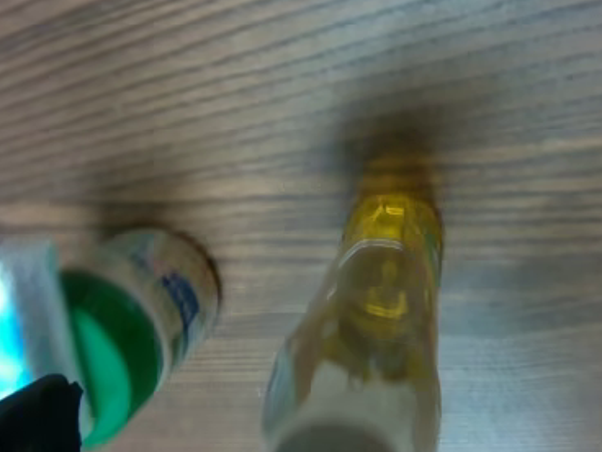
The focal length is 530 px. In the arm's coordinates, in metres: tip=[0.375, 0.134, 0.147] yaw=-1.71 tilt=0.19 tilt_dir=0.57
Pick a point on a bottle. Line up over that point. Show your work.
Bottle: pixel (350, 421)
Where the gripper would land: (388, 257)
Gap right in the picture: about -0.003 m
Gap up in the picture: about -0.013 m
Picture right, in the arm's axes = (cos(yaw), sin(yaw)) = (cos(-1.71), sin(-1.71)) = (-0.139, -0.990)
Picture up, in the arm's axes = (-sin(yaw), cos(yaw)) = (0.990, -0.139)
Move = gap right * picture right + gap up * picture up = -0.003 * (-0.139, -0.990) + (-0.013) * (0.990, -0.139) = (-0.012, 0.005) m
Goal = tip + move = (0.375, 0.134) + (-0.012, 0.005) = (0.363, 0.139) m
Length of the move = sqrt((-0.012)^2 + 0.005^2) = 0.013 m
Lined up already (within 0.02 m)? 0.013 < 0.02, so yes
